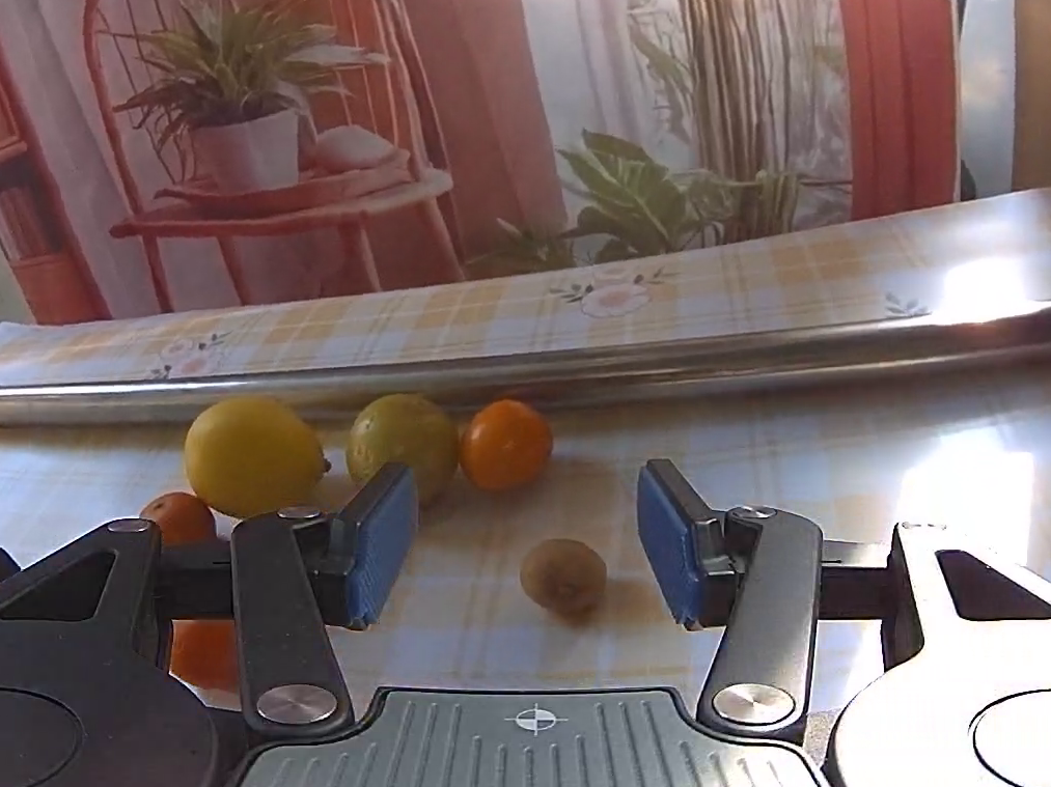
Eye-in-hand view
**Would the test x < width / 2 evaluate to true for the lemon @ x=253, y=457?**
yes

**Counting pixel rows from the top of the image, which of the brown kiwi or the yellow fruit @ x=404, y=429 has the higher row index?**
the brown kiwi

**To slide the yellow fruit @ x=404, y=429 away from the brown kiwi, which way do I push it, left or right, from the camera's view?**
left

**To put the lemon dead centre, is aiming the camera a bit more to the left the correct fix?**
yes

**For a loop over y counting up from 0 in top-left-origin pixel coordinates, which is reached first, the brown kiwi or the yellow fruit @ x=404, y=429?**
the yellow fruit

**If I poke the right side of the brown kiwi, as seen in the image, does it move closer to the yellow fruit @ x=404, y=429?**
yes

